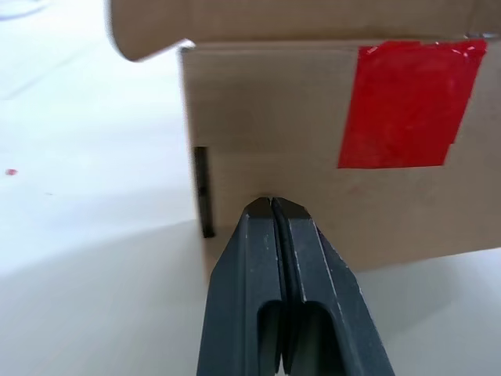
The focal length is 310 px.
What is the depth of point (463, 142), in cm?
9.5
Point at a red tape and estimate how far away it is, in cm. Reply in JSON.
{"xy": [408, 103], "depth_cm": 8.7}
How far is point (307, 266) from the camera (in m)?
0.064
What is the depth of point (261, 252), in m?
0.066
